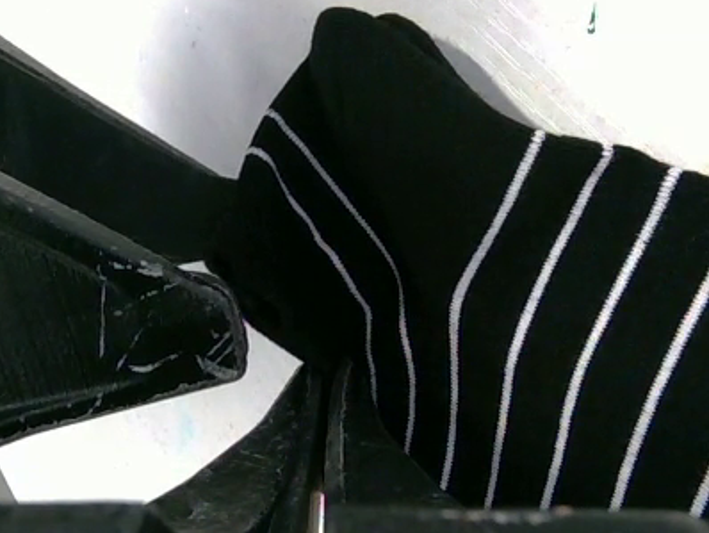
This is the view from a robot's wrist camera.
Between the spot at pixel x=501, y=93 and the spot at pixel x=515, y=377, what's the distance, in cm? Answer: ~4.9 centimetres
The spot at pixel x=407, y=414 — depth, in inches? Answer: ~5.2 inches
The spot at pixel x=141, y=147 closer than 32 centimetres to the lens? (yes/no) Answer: yes
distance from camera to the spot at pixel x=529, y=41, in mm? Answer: ~119 millimetres
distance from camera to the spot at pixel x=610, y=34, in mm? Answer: ~111 millimetres
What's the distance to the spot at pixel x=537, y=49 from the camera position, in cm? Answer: ~11.9 centimetres
